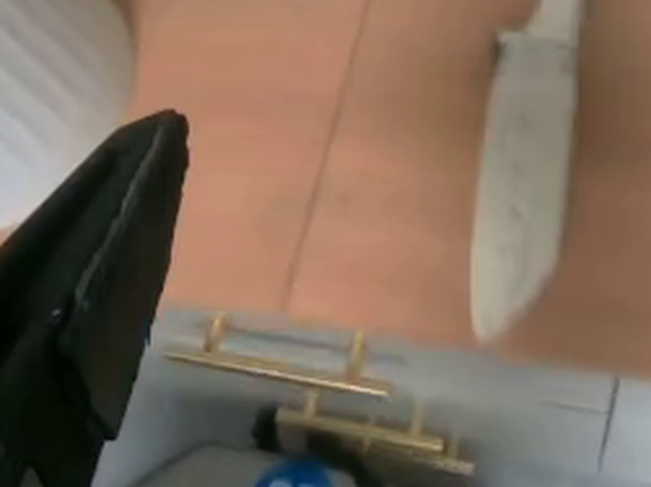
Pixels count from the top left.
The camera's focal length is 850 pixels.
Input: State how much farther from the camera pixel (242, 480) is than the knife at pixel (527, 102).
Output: 77.9 cm
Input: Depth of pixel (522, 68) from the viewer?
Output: 41.1 cm
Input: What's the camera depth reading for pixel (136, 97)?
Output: 47.9 cm
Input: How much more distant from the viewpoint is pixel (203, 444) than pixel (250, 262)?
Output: 81.2 cm
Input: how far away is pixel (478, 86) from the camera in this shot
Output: 42.7 cm
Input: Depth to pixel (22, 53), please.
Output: 39.9 cm
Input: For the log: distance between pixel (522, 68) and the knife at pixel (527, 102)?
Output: 2.0 cm
